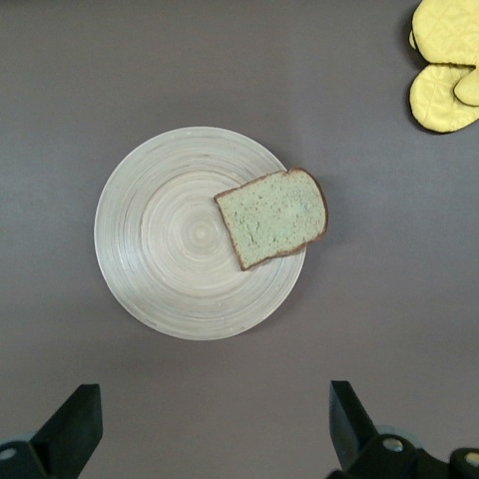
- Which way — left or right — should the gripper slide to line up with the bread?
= right
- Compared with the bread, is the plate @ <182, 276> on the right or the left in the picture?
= left
